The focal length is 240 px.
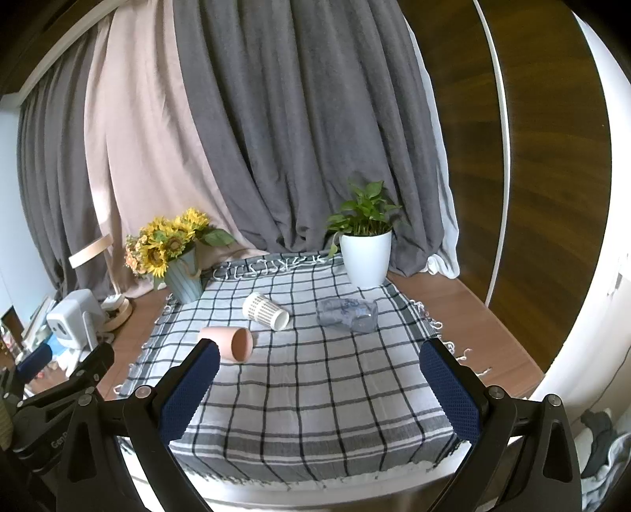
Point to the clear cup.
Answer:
(347, 314)

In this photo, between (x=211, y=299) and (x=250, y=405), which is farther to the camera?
(x=211, y=299)

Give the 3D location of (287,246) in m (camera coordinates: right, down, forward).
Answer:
(-0.104, -0.080, 0.794)

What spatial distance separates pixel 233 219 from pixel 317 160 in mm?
356

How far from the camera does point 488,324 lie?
17.72 inches

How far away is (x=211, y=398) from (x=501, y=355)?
573 mm

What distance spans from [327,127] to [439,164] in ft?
1.087

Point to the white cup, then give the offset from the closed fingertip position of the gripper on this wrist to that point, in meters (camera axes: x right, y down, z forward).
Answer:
[265, 311], offset (-0.119, 0.054, 0.394)

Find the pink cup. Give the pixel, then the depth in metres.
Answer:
(229,343), 0.423 metres

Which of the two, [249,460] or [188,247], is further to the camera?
[188,247]

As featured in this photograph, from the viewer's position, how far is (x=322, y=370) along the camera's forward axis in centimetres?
42.3

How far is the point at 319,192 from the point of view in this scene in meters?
0.675

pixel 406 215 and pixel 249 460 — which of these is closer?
pixel 249 460

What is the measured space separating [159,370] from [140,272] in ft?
0.880

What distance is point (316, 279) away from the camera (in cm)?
72.6

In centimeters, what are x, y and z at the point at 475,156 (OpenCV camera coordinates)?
(36.9, -27.1, 44.0)

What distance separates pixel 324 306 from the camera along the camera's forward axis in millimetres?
505

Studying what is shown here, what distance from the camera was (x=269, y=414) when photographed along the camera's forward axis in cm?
34.4

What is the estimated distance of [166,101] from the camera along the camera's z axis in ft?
1.628

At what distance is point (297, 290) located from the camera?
0.687 meters
